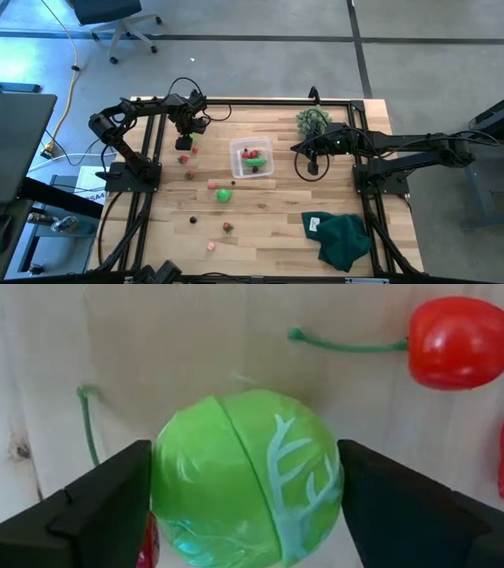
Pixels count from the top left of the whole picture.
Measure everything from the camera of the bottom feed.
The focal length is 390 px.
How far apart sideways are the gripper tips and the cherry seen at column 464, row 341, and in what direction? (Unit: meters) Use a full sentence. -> Measured left/right from the fingertips, the cherry seen at column 464, row 341 sits 0.049 m to the right.
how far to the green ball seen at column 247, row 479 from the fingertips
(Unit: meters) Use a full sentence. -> The gap between the jaw tips and the green ball seen at column 247, row 479 is about 0.021 m.
